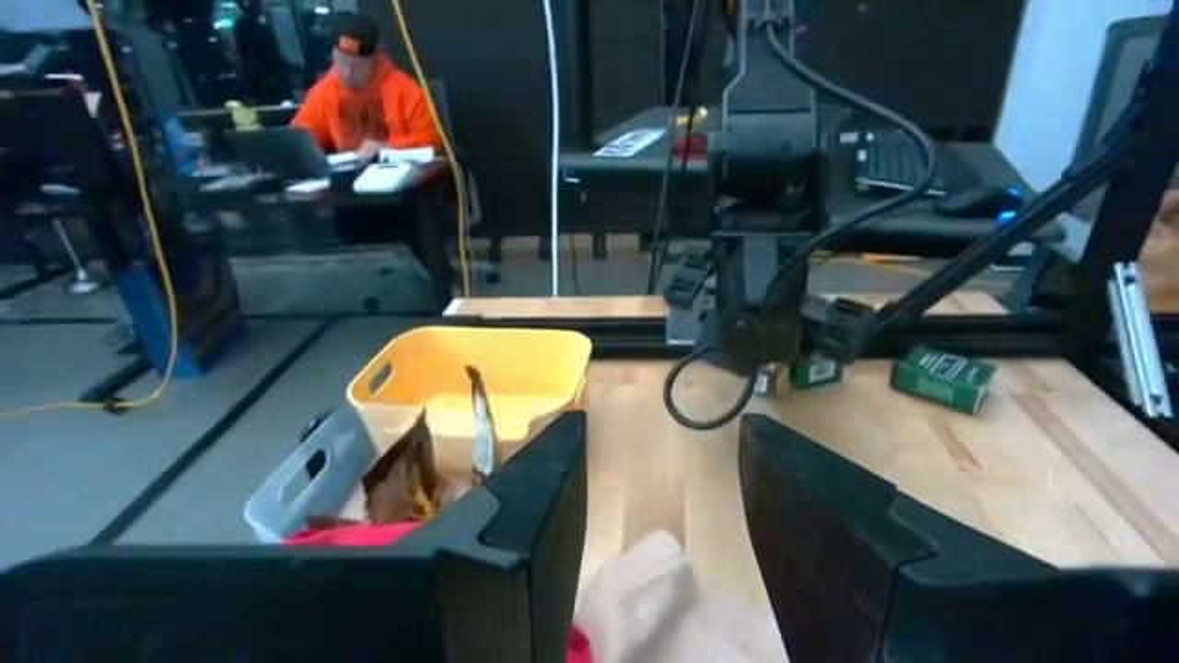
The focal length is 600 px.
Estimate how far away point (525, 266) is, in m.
3.65
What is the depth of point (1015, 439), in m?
0.56
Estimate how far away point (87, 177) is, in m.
2.02
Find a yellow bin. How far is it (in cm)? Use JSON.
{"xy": [529, 361], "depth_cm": 62.8}
